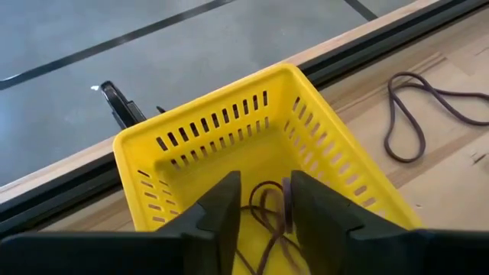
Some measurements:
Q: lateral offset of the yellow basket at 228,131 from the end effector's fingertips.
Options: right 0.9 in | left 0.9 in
left 0.9 in
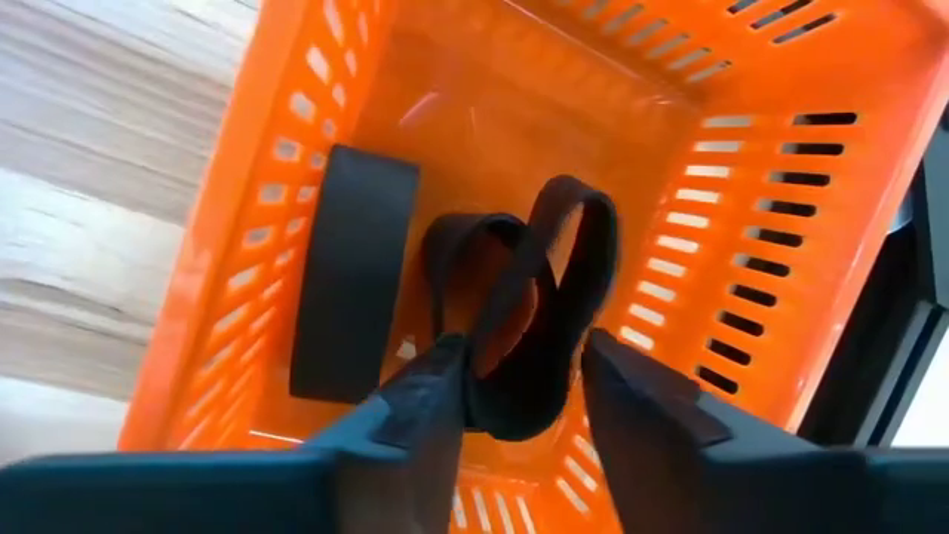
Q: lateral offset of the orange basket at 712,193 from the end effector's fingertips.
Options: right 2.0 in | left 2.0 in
right 2.0 in
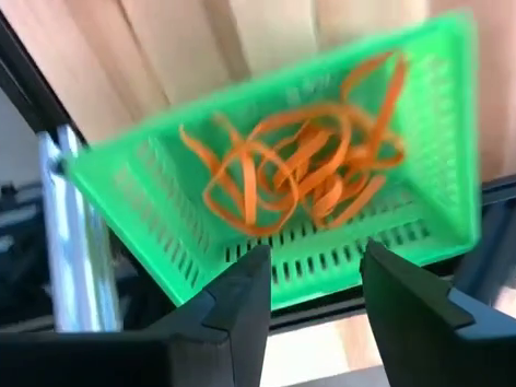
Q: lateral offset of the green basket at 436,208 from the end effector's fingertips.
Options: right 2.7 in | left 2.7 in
right 2.7 in
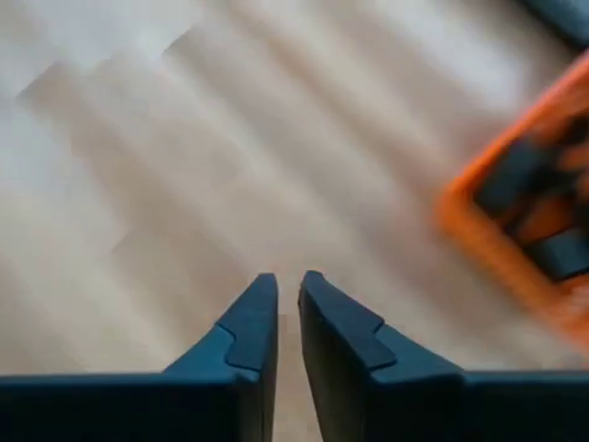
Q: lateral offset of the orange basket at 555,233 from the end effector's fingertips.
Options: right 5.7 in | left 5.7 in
right 5.7 in
